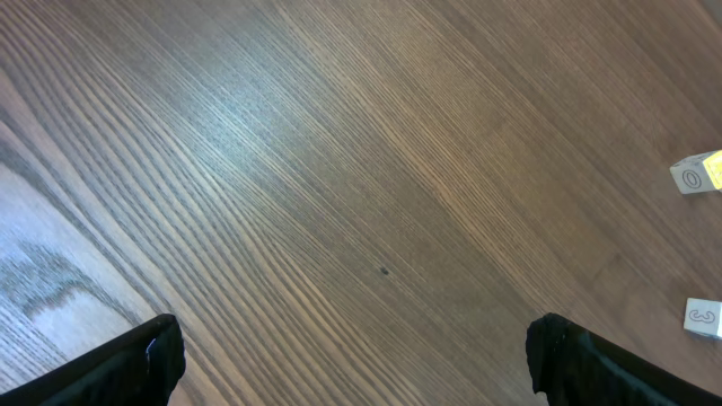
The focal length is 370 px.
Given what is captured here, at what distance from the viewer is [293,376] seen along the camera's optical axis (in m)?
0.27

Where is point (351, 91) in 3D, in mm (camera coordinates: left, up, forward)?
(9, 93, 304)

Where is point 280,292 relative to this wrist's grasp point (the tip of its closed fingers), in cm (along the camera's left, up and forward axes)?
(6.0, -3.3, 18.0)

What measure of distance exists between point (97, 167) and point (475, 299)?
30.6cm

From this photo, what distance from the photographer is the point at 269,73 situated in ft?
0.96

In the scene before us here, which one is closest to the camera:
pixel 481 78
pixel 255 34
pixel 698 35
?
pixel 255 34

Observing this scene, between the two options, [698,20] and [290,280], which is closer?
[290,280]

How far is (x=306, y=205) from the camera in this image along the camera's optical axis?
28.6 centimetres

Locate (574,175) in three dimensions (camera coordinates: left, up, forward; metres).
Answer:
(-0.198, 0.027, 0.339)

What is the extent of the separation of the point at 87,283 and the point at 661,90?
0.54m

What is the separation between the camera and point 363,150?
0.30 m

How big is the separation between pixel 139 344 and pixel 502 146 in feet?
1.03

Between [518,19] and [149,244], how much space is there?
374 millimetres

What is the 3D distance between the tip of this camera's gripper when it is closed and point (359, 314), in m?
0.20

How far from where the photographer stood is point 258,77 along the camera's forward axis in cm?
28.9

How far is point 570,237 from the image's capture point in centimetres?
33.1

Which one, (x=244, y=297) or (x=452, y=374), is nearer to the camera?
(x=244, y=297)

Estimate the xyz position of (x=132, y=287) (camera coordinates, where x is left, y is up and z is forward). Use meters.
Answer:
(0.161, -0.058, 0.255)

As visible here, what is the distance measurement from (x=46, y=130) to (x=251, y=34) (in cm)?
16.2

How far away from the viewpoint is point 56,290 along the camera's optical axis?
0.807 ft

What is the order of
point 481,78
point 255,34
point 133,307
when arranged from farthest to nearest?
point 481,78 > point 255,34 > point 133,307

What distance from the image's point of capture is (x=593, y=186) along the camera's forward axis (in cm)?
34.2

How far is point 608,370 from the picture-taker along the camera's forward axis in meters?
0.07

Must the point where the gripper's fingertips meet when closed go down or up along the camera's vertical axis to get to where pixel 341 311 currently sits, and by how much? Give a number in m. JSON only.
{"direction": "down", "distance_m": 0.049}

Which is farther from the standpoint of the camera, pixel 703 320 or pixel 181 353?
pixel 703 320

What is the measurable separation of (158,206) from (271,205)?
80 mm

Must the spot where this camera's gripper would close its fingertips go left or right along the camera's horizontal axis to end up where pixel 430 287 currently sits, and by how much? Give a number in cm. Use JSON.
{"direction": "right", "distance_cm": 5.7}
